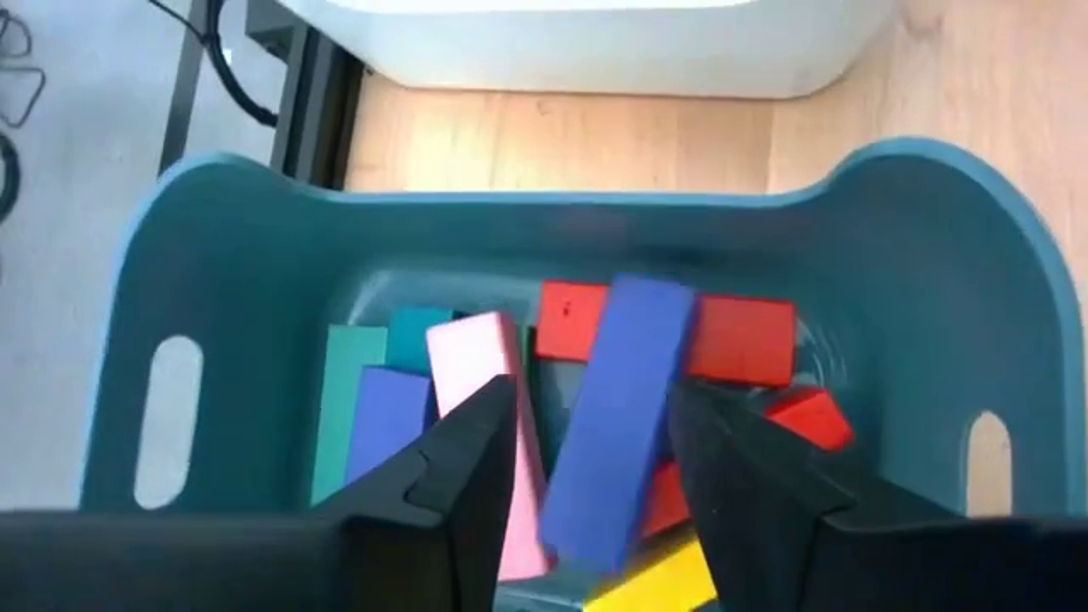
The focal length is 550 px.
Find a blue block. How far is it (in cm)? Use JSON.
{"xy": [590, 519], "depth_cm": 14.1}
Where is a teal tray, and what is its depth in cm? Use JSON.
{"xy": [905, 249], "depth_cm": 11.8}
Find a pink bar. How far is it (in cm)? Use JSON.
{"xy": [473, 349], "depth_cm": 16.3}
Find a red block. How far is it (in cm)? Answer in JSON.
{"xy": [742, 342], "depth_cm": 15.3}
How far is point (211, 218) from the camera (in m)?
0.147
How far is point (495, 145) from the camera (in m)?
0.197
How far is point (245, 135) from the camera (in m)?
1.272
